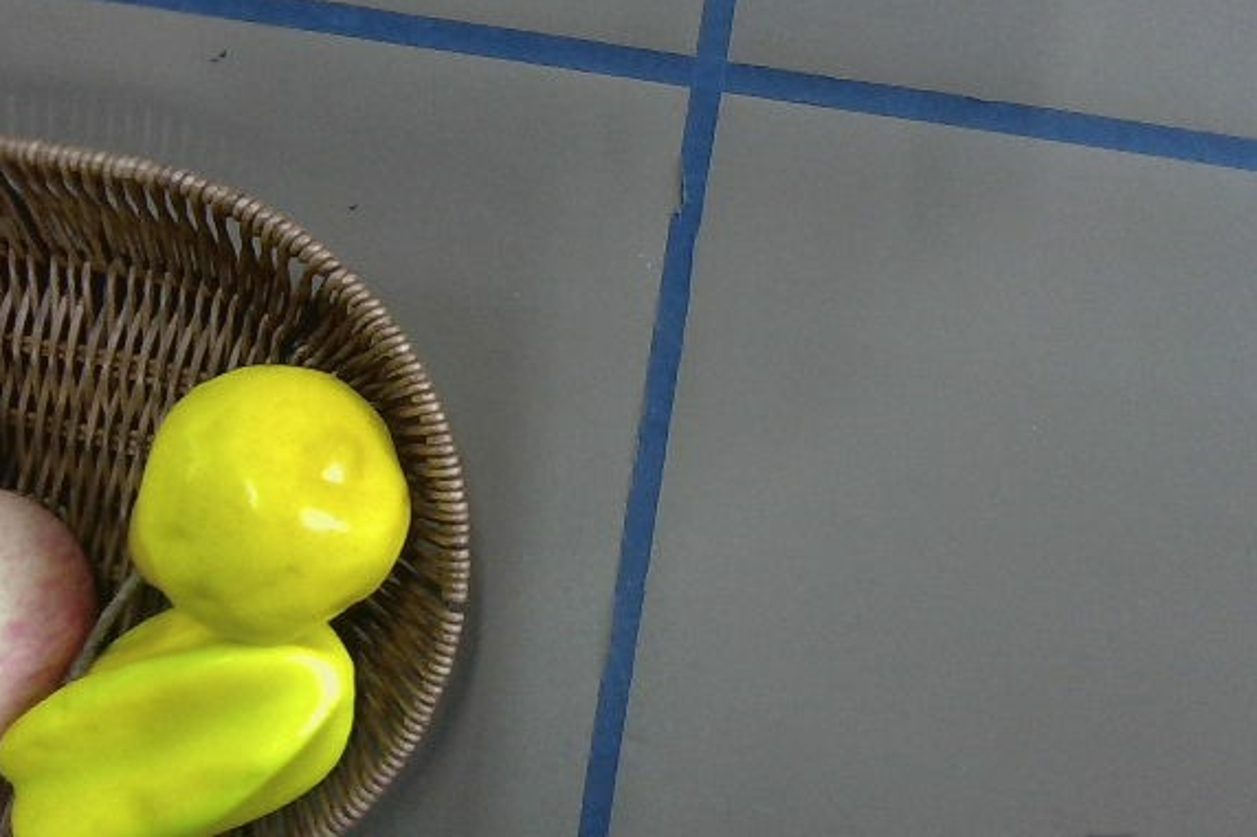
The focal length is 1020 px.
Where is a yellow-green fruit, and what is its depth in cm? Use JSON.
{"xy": [271, 517], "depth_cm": 26.1}
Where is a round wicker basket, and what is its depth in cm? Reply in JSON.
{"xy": [124, 277], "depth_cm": 32.7}
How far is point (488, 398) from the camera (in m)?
0.338
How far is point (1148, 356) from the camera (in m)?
0.337
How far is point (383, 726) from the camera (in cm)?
30.3
